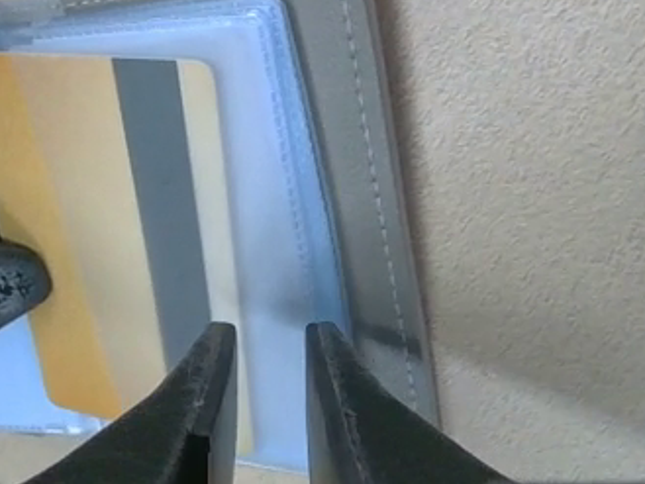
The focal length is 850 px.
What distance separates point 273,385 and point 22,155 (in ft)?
0.219

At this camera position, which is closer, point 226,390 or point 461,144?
point 226,390

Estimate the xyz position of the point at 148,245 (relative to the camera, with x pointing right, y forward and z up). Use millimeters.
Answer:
(-34, 163, -1)

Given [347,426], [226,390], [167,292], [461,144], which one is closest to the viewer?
[347,426]

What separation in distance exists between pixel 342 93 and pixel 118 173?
0.154 feet

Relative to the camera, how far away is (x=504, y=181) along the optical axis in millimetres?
138

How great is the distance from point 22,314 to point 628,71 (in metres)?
0.125

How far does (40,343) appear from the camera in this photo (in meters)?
0.188

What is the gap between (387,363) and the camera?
0.158m

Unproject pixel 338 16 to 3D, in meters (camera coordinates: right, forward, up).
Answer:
(0.002, 0.133, 0.035)

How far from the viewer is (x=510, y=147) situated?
13.6 centimetres

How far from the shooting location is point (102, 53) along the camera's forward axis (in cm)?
14.8

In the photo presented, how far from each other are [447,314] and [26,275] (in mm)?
85

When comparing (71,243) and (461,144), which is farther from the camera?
(71,243)

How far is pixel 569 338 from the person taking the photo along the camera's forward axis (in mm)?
145

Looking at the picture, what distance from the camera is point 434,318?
0.505 feet

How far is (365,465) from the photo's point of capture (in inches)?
3.31

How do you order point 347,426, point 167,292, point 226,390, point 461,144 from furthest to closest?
point 167,292
point 461,144
point 226,390
point 347,426

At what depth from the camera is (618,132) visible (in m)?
0.128

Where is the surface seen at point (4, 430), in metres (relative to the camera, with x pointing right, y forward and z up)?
(-0.085, 0.222, -0.050)

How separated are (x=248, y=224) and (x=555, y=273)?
5.3 cm

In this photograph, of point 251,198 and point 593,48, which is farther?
point 251,198

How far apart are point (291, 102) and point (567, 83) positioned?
43mm
